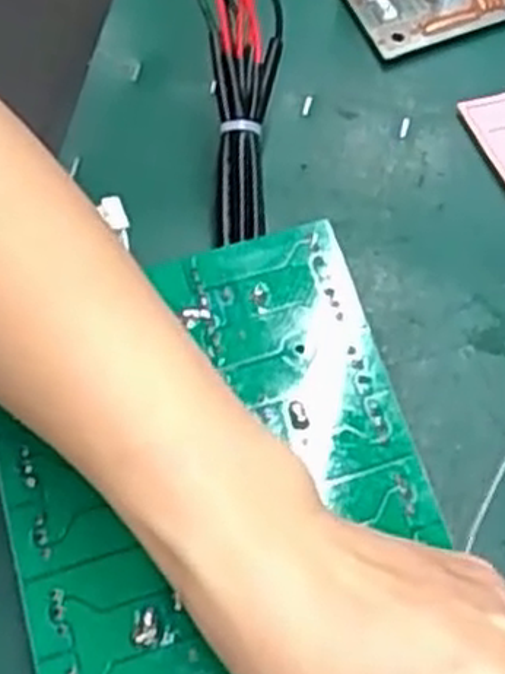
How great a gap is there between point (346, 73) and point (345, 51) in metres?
0.014

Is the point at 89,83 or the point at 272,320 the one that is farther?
the point at 89,83

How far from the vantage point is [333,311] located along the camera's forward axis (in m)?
0.352

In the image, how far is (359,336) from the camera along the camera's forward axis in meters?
0.349

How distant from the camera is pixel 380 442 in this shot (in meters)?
0.335

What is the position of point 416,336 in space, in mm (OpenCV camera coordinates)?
(68, 0, 411)

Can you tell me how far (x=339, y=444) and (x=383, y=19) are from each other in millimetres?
236

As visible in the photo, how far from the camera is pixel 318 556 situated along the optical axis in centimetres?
26.0

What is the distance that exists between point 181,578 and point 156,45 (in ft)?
0.925

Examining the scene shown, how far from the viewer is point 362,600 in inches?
10.00

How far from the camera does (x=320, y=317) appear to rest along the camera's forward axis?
1.154ft

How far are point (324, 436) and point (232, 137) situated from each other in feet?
0.457

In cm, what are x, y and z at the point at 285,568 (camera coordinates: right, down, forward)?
(0.9, 5.7, 25.5)

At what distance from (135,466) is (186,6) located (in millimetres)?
243

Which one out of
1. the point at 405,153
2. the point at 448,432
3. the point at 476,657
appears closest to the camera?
the point at 476,657

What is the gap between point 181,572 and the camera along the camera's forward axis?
0.842 feet

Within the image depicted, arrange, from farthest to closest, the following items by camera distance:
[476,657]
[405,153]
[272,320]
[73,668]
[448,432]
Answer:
[405,153], [448,432], [272,320], [73,668], [476,657]

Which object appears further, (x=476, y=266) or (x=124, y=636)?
(x=476, y=266)

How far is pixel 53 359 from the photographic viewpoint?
10.18 inches

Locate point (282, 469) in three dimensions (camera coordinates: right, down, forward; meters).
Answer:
(0.008, 0.035, 0.274)

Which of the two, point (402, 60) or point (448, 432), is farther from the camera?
point (402, 60)

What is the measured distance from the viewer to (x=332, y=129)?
457 mm

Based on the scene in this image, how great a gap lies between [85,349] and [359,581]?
91 mm
